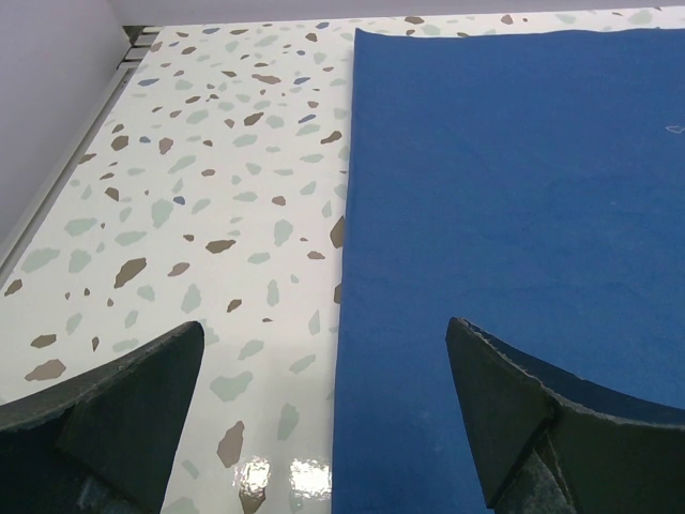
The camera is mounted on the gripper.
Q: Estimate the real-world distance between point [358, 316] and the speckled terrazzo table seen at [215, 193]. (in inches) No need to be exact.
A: around 6 inches
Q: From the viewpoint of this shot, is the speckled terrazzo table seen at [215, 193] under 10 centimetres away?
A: nope
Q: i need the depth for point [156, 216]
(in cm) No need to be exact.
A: around 29 centimetres
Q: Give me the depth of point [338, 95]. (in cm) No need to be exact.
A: around 36 centimetres
